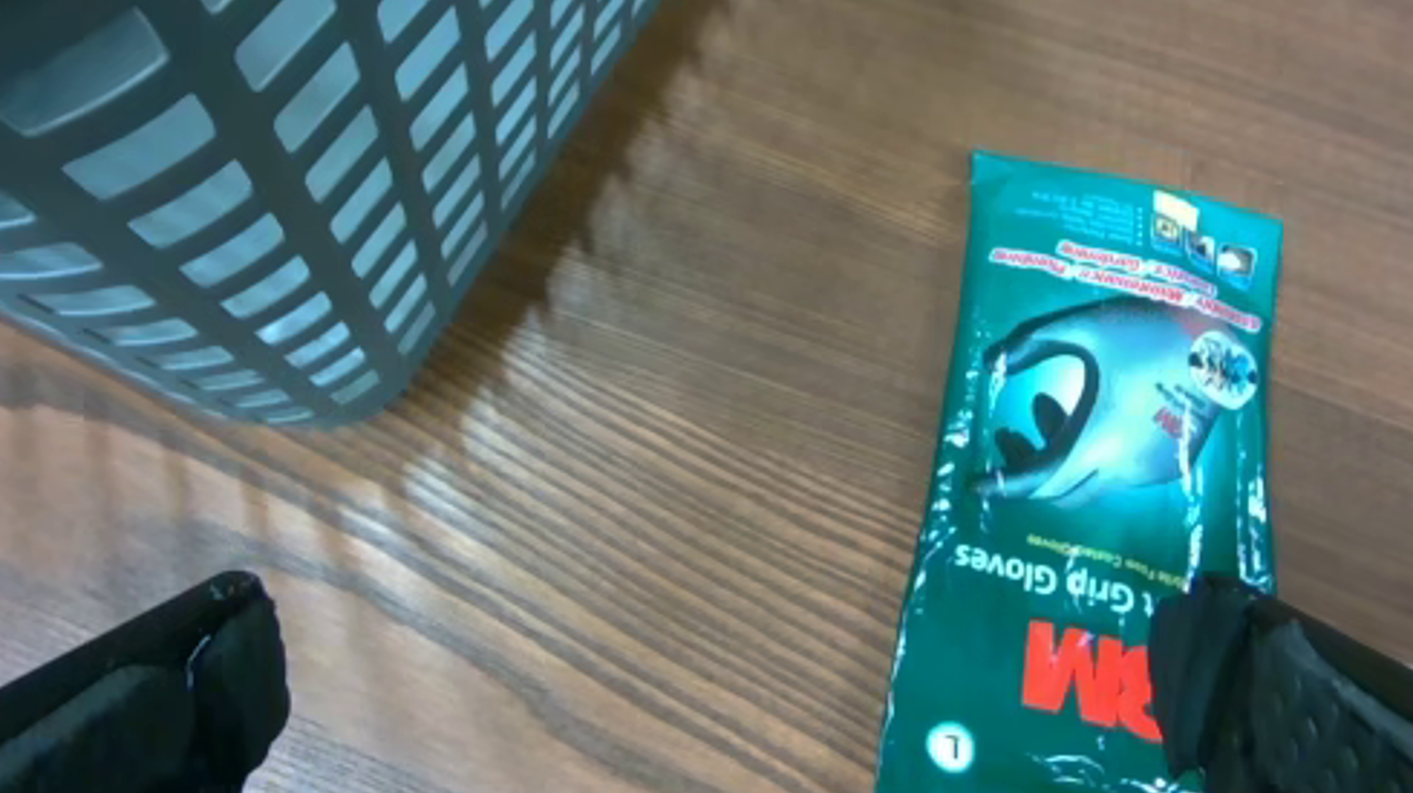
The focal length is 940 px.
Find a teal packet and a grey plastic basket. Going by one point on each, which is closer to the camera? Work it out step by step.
Teal packet: at (1097, 488), depth: about 35.5 cm
Grey plastic basket: at (200, 85), depth: about 16.5 cm
Depths: 16.5 < 35.5
Closer to the camera: grey plastic basket
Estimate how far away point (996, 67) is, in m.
0.47
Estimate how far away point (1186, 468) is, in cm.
36.0
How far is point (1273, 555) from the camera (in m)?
0.35
